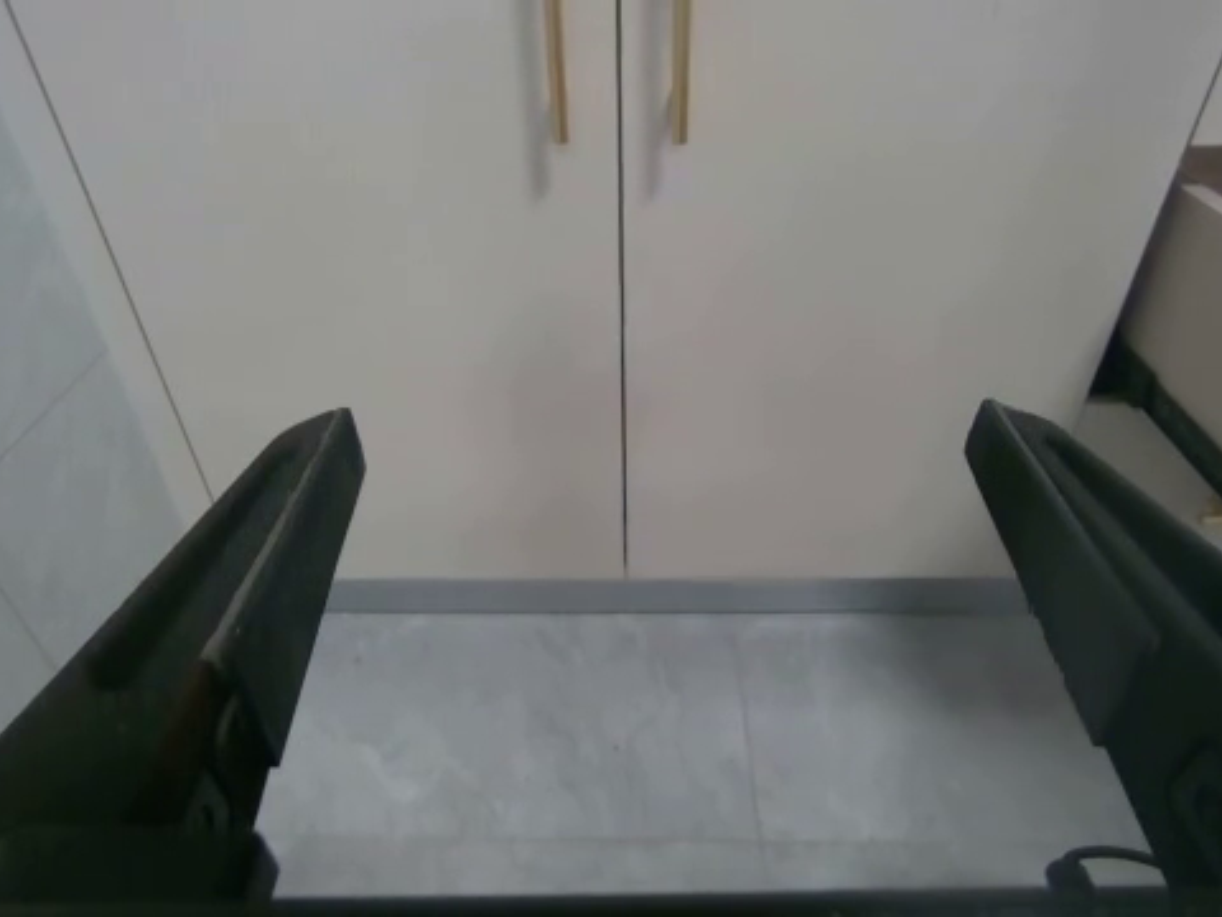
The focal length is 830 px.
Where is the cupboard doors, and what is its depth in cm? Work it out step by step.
Position in the image: (612, 255)
Opposite edges: (128, 289), (619, 289)
Span in pixels = 619 - 128 = 491 px
Physical span ~ 39.8 cm
Distance = focal length * physical span / span in pixels = 830 * 39.8 / 491 = 67.3 cm
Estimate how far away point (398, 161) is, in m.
0.597
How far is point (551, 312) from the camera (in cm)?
67.4
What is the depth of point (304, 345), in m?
0.696
